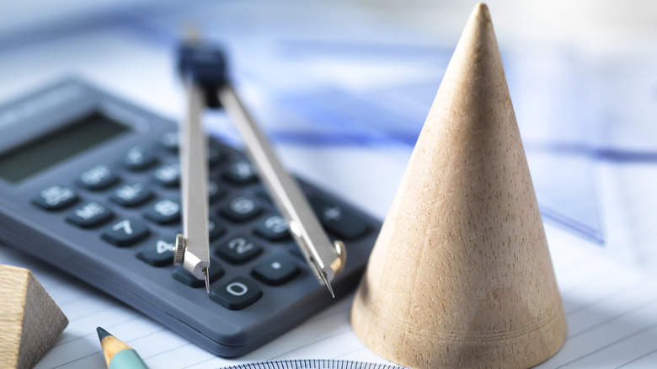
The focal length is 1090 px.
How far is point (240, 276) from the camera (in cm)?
32.4
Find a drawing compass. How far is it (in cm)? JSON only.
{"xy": [264, 160], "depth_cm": 37.0}
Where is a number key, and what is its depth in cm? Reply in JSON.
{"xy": [237, 293], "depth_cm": 31.5}
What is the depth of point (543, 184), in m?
0.394
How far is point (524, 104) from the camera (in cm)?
45.3
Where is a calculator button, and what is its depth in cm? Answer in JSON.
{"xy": [339, 218], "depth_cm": 35.6}
